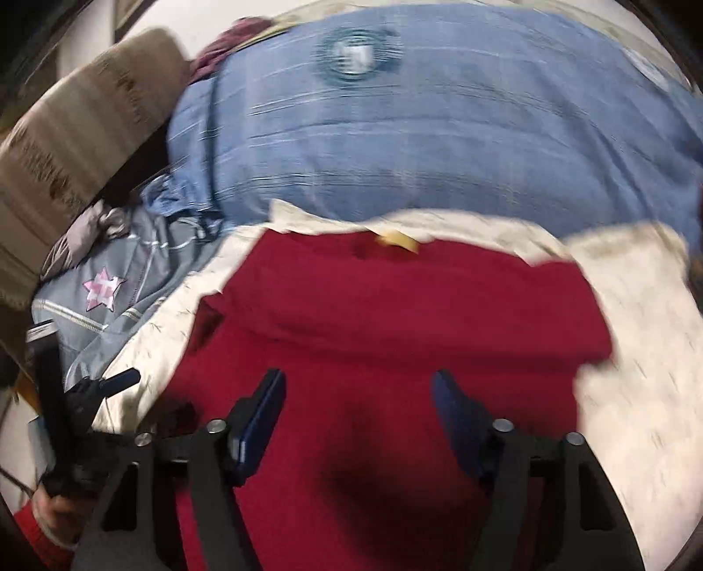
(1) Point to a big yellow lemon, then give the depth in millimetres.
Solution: I can't answer that: there isn't a big yellow lemon in the photo.
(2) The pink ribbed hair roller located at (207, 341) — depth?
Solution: No pink ribbed hair roller in view, so I can't say.
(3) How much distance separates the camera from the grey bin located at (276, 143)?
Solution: I can't answer that: there isn't a grey bin in the photo.
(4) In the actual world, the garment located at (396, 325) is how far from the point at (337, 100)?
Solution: 388 millimeters
